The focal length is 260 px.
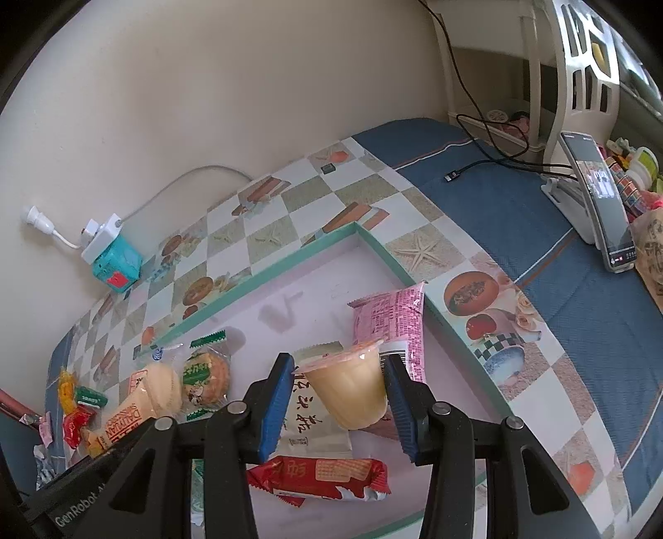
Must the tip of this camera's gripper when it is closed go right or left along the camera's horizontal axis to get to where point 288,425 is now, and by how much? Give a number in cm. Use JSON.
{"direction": "left", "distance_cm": 3.4}

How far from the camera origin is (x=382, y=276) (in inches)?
8.85

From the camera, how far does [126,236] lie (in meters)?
0.369

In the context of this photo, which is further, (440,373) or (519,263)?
(519,263)

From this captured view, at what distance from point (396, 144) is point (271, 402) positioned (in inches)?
16.46

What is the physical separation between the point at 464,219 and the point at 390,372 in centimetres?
20.9

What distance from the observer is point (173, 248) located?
38.6 centimetres

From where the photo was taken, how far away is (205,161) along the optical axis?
1.168 feet

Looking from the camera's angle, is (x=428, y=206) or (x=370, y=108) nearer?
(x=428, y=206)

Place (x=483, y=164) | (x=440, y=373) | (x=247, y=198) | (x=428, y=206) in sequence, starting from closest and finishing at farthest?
1. (x=440, y=373)
2. (x=428, y=206)
3. (x=483, y=164)
4. (x=247, y=198)

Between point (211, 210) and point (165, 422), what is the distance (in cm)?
42.2

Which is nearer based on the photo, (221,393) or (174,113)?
(221,393)

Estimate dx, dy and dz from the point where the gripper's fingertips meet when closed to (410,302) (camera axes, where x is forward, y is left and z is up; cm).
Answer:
(2.9, -4.7, 3.0)

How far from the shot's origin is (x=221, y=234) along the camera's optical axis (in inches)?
13.80

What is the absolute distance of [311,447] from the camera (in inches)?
5.91

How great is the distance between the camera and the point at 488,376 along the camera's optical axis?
130 millimetres

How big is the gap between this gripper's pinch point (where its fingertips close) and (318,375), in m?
0.029

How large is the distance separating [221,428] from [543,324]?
0.226 meters

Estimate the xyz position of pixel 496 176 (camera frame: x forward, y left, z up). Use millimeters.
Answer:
(264, -213, 155)

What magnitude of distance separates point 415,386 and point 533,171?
14.29 inches

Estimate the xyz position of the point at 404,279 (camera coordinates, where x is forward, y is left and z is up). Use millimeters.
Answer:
(196, -54, 10)

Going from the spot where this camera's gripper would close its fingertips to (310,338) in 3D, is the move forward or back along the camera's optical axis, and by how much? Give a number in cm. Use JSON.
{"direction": "forward", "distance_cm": 8.3}

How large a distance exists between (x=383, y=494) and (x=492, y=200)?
301 millimetres

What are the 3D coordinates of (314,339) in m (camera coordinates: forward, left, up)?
(0.211, 0.018, -0.039)

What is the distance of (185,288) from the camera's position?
0.308 meters

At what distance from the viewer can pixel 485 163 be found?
11.15 inches

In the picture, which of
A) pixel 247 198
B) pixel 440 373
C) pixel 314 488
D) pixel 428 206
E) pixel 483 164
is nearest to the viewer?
pixel 314 488
